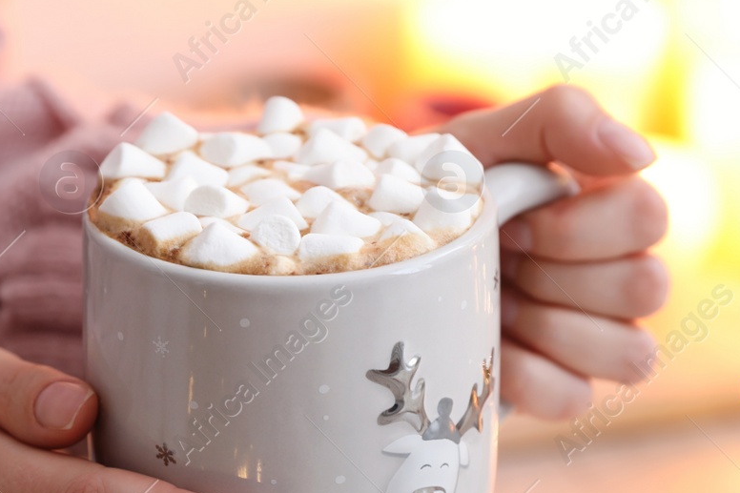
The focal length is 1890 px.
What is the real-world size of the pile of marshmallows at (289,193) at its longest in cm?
About 8.1 cm, I think.
